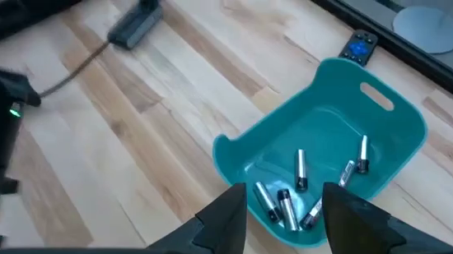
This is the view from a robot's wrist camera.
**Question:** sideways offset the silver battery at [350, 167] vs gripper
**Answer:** The lateral offset of the silver battery at [350, 167] from the gripper fingertips is 102 mm right.

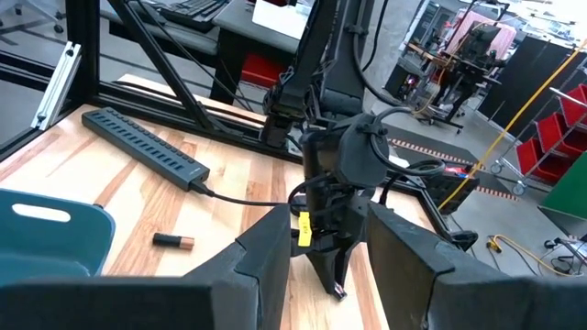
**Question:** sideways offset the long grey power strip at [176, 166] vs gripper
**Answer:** The lateral offset of the long grey power strip at [176, 166] from the gripper fingertips is 203 mm left.

